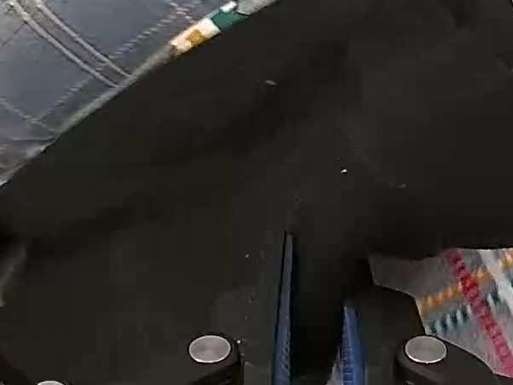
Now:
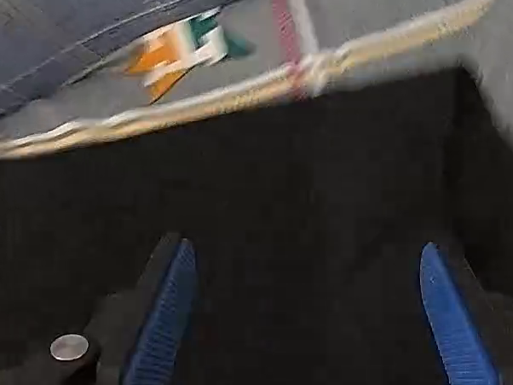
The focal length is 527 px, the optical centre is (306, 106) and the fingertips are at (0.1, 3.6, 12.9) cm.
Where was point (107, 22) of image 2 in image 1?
[137, 33]
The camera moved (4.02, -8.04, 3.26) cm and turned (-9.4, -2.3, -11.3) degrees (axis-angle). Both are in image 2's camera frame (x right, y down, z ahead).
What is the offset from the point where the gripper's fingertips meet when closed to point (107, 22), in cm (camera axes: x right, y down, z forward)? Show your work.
In image 1: (137, 33)
Lens distortion: noticeable, but triangulation still works here
With the camera's turn undone = (137, 33) rotated by (9.4, 2.3, 11.3) degrees = (180, -87)
Disparity in y = -87 - 22 = -109 px
Pixels from centre = -87 - 106 = -193 px
Depth = (focal length * move down - pixels from centre * move ahead) / disparity = (527 * (-8.04) - (-193) * 3.26) / (-109) = (-4237.08 - (-629.18)) / (-109) = -3607.9 / (-109) = 33.1 cm
Right of the camera: about -13.3 cm
Down from the camera: about -5.6 cm
Offset = (right, down, depth) - fingertips = (-13.3, -5.6, 33.1) - (0.1, 3.6, 12.9) = (-13.4, -9.2, 20.2) cm
Between the fingers? no
